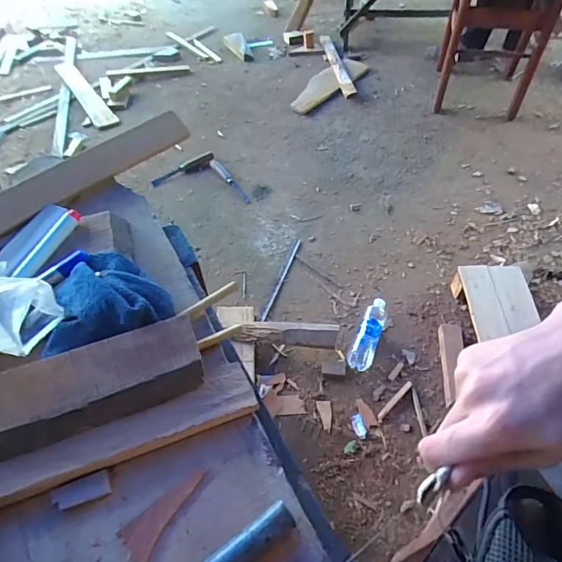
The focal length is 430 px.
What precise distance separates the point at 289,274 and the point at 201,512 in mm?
992

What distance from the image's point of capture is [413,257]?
51.78 inches

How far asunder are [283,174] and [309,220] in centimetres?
25.3

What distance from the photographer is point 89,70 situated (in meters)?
2.24

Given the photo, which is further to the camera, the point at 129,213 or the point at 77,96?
the point at 77,96

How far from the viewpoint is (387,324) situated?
3.872 feet

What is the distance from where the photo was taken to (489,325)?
1.10 meters

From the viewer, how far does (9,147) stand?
1.80 metres

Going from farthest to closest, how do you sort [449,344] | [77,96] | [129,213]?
1. [77,96]
2. [449,344]
3. [129,213]

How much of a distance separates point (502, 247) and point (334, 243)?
51.4 centimetres

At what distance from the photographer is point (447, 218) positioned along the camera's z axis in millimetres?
1417

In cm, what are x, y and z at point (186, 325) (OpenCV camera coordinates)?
(-8.7, 4.1, 39.3)

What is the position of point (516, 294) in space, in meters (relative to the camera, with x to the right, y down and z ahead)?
(0.627, 0.036, 1.135)

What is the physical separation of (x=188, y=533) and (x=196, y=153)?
5.142ft

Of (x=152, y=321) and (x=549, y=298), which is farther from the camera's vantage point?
(x=549, y=298)

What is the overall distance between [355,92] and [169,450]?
6.181 ft

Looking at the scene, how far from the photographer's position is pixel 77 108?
1.95 m

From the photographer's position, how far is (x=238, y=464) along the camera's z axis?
0.35 m

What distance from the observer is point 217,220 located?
1468mm

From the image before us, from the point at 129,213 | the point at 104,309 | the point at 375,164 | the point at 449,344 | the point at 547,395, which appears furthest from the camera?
the point at 375,164

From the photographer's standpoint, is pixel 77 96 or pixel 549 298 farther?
pixel 77 96

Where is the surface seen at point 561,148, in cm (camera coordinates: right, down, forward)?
(106.9, -50.5, 162.2)

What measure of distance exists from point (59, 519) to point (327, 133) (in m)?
1.65
